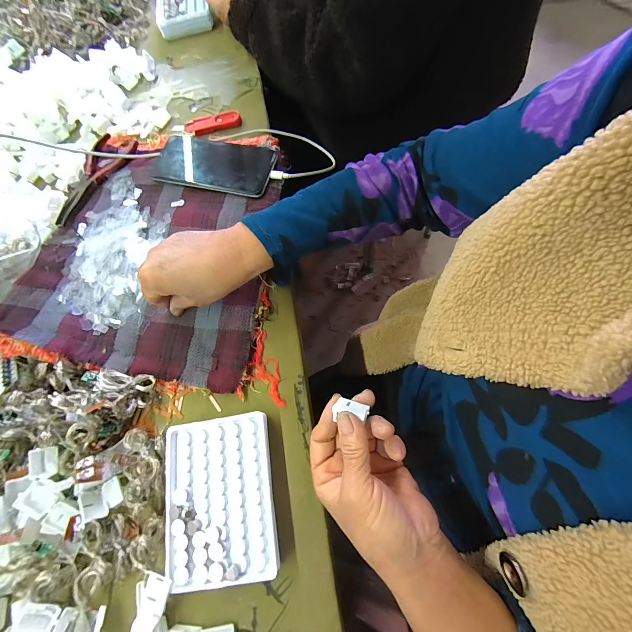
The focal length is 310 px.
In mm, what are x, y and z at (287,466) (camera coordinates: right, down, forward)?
(-27, 143, 294)

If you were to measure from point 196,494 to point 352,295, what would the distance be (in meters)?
0.944

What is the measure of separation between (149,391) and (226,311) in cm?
11.4

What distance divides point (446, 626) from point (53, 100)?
78.9 cm

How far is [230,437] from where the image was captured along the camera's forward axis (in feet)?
0.958

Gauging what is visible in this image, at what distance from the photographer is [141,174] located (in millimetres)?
418

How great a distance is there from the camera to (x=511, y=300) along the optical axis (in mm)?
208

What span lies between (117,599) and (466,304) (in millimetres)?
390

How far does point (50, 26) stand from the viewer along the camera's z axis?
1.687 feet

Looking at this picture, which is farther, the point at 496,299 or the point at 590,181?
the point at 496,299

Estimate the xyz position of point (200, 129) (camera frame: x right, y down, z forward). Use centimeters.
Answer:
(-16.8, -27.3, 45.2)

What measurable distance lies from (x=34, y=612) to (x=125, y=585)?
0.065 m

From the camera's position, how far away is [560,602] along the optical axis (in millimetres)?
180

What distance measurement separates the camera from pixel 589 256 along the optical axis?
173 millimetres

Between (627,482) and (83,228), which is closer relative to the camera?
(627,482)

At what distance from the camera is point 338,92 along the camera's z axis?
465 mm

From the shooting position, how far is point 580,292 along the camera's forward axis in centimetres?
17.9

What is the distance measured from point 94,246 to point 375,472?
40.4 cm

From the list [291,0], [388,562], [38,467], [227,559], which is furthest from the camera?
[291,0]

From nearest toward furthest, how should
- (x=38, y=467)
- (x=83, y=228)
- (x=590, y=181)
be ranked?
(x=590, y=181)
(x=38, y=467)
(x=83, y=228)

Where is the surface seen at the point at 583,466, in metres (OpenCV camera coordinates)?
(0.157, 0.088, 0.181)

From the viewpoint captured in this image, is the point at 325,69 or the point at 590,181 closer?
the point at 590,181

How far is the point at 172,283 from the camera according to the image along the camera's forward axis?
0.275m
